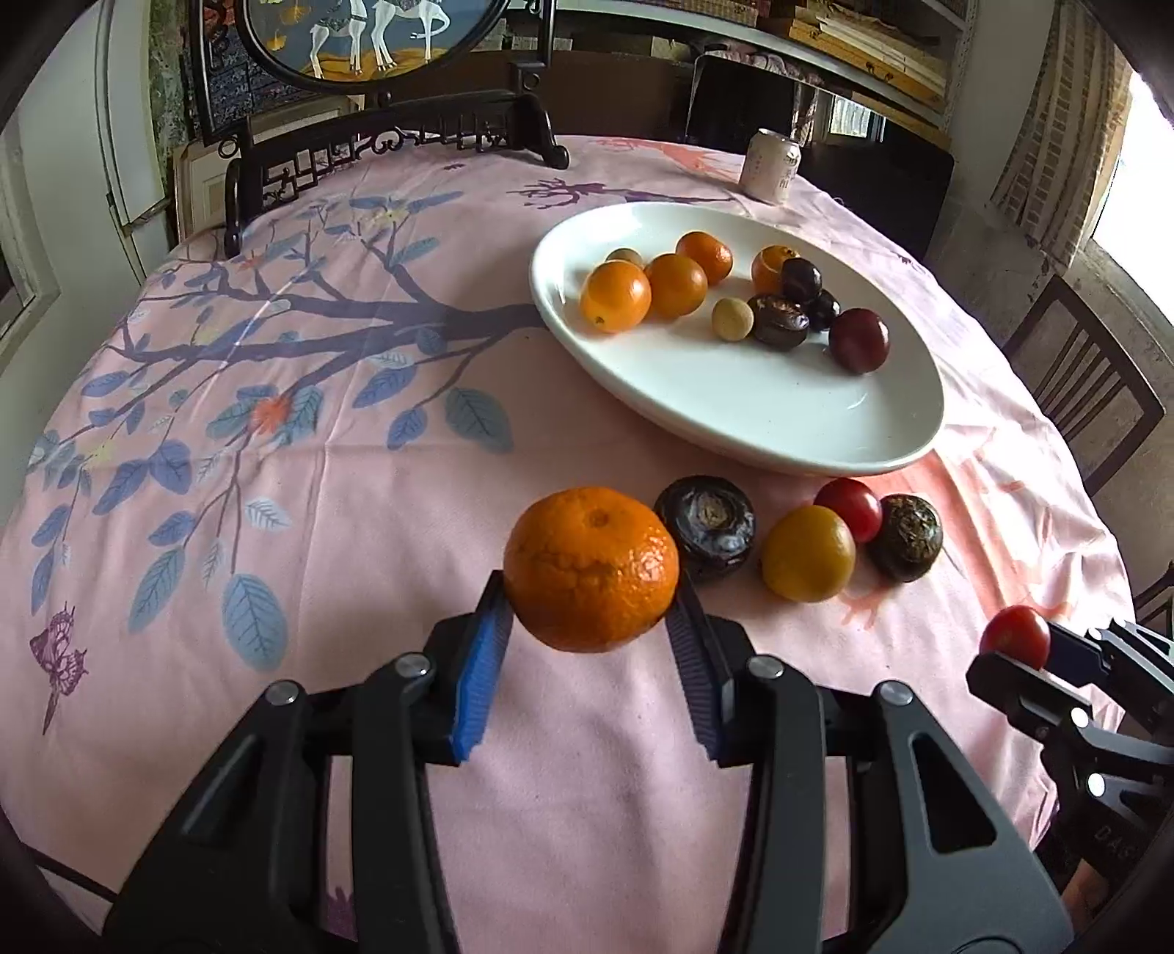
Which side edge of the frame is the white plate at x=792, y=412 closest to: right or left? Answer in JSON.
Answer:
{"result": "right"}
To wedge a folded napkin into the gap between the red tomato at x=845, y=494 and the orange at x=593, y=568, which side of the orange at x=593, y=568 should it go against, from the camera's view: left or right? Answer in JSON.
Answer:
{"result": "right"}
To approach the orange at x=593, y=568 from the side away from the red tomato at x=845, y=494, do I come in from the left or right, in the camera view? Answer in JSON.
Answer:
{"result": "left"}
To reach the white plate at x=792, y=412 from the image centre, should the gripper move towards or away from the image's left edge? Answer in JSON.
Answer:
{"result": "away from"}
